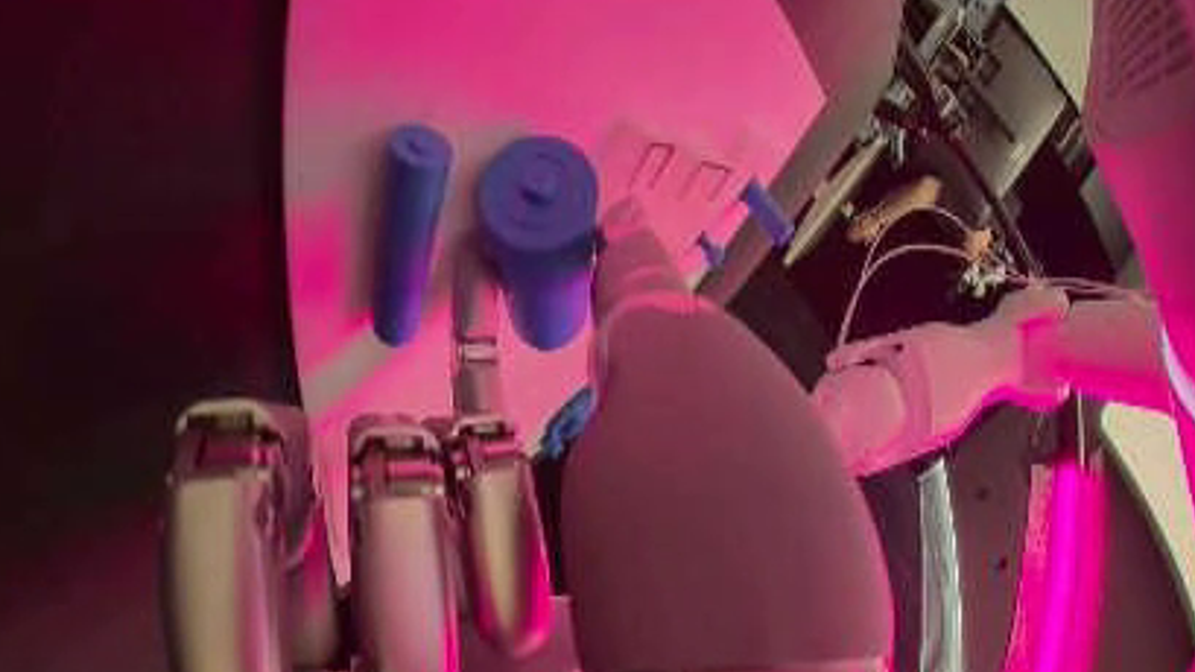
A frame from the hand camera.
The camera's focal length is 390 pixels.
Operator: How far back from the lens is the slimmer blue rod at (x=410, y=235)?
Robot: The depth is 8.3 centimetres.
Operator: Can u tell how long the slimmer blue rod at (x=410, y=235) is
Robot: My estimate is 5.0 centimetres.
